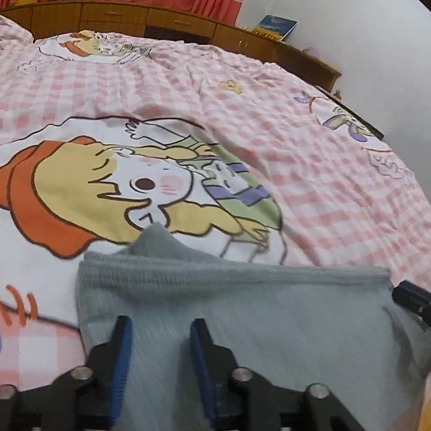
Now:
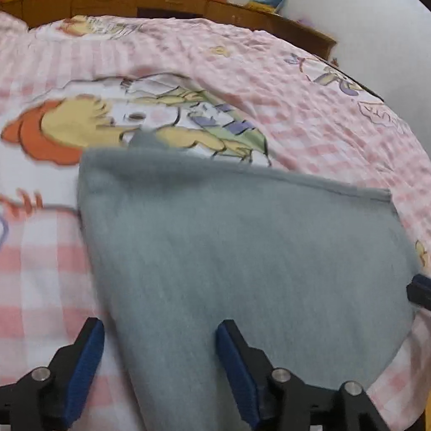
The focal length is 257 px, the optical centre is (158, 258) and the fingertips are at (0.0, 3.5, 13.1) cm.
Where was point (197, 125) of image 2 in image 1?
[211, 198]
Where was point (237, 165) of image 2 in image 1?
[253, 272]
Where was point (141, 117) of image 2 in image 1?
[149, 186]
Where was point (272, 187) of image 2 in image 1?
[286, 292]
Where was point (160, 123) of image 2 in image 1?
[171, 196]
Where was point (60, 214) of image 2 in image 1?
[59, 332]
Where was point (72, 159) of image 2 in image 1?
[69, 246]
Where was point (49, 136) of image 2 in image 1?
[42, 201]
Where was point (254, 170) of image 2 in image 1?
[270, 278]
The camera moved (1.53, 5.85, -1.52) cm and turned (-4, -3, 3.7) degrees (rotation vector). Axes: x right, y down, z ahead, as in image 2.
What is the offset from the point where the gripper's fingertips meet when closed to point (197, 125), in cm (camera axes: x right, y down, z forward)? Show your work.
Match in image 1: (211, 198)
Lens distortion: too large to triangulate
Depth ≈ 22.3 cm
Right of the camera ≈ 3.7 cm
Down from the camera ≈ -13.0 cm
Offset = (right, down, depth) − fingertips = (3.7, -13.0, 22.3) − (0.0, 3.5, 13.1) = (3.7, -16.5, 9.2) cm
Would the fingertips close on that exact spot? no
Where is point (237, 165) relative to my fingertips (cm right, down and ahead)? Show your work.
Match in image 1: (253, 272)
Lens distortion: too large to triangulate
Depth ≈ 16.2 cm
Right of the camera ≈ 5.4 cm
Down from the camera ≈ -6.4 cm
Offset = (right, down, depth) − fingertips = (5.4, -6.4, 16.2) − (0.0, 3.5, 13.1) = (5.4, -9.9, 3.1) cm
Would the fingertips close on that exact spot? no
